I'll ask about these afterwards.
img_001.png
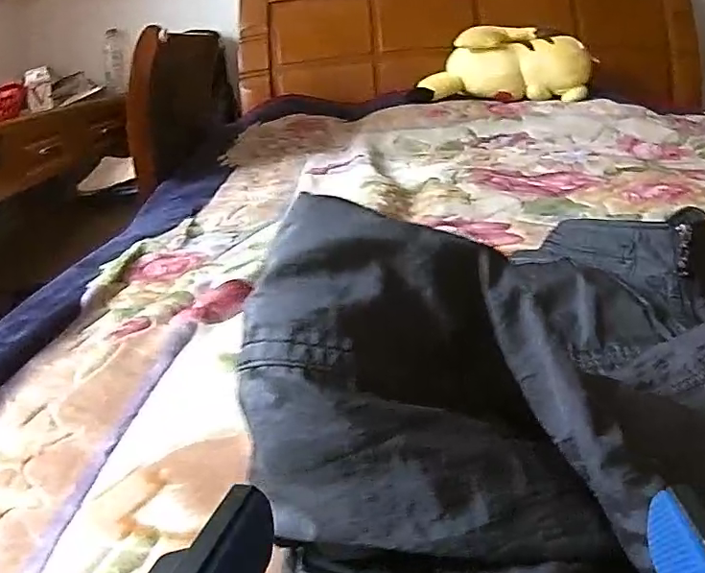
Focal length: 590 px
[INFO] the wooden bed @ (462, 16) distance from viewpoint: 1.6 metres
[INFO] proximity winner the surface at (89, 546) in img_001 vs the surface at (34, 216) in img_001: the surface at (89, 546) in img_001
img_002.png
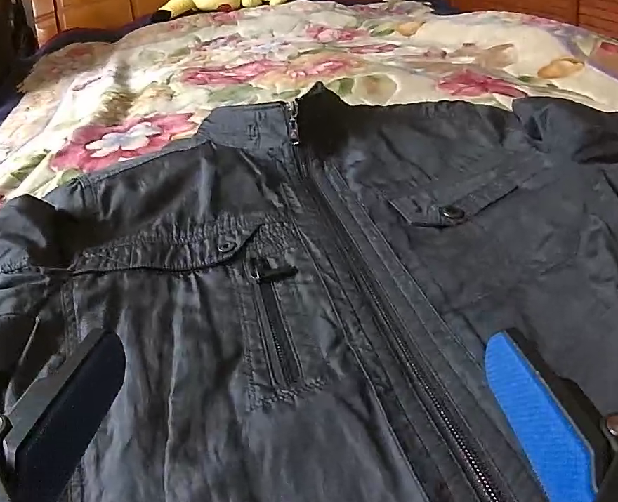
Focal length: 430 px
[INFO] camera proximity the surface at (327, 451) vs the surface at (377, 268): the surface at (327, 451)
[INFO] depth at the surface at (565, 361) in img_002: 0.2 metres
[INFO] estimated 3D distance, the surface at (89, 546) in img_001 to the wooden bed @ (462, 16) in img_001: 1.7 metres
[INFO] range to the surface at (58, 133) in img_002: 0.6 metres
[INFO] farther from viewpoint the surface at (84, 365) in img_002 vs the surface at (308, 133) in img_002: the surface at (308, 133) in img_002
